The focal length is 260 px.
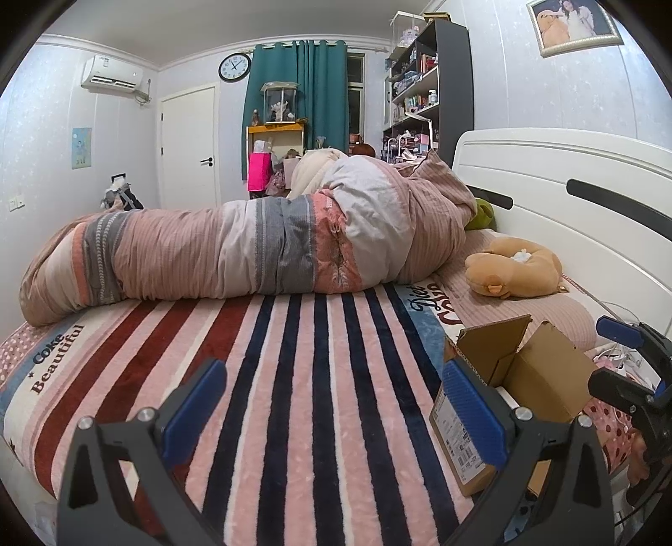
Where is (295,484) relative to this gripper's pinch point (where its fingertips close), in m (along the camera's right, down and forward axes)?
(-0.050, 0.216, 0.118)

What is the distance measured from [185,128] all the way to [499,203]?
11.101 ft

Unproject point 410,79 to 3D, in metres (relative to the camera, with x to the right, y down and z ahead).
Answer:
(0.600, -1.630, 1.499)

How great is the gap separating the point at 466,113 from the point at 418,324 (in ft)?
4.76

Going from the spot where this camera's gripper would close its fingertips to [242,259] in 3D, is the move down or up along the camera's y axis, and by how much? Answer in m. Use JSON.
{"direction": "up", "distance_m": 0.095}

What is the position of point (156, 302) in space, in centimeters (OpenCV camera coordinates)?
(-51.2, 5.1, 61.0)

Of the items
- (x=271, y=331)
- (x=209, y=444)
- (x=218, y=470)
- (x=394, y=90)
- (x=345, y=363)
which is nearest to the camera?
(x=218, y=470)

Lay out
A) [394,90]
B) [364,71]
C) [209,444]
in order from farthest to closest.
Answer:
[364,71] → [394,90] → [209,444]

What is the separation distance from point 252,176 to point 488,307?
2537 mm

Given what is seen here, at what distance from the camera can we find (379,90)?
7.757ft

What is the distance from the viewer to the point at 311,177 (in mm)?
1841

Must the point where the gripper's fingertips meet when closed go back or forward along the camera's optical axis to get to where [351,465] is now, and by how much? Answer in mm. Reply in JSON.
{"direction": "forward", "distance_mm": 149}

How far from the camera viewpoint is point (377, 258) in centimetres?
63.8

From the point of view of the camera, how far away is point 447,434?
0.913 ft

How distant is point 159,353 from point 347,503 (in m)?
0.45

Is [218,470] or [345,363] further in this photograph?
[345,363]

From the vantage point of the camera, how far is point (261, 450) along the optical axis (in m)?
0.29

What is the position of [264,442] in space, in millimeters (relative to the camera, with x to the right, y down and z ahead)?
(-99, 223, 303)

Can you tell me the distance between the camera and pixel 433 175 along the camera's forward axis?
0.69 meters

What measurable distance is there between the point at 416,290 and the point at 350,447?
0.53 meters

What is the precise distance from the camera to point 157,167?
2.56 m

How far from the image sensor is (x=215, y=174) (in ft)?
8.92

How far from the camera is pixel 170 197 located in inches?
108.68

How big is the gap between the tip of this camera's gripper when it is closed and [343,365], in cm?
35.1

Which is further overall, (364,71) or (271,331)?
(364,71)

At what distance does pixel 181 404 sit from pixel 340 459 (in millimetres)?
296

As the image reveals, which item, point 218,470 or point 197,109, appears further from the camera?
point 197,109
